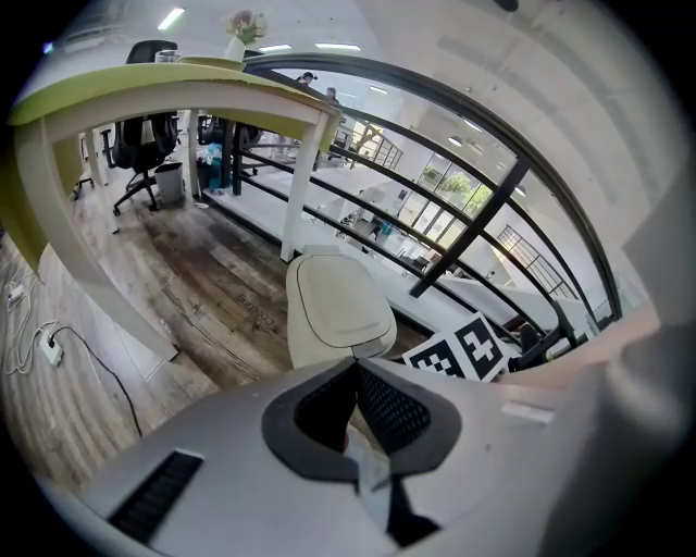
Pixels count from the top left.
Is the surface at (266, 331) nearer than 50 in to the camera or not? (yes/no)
Yes.
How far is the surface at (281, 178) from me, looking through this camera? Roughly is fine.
149 cm.
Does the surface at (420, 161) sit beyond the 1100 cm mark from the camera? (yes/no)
No.
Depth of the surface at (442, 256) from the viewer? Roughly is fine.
73 cm.
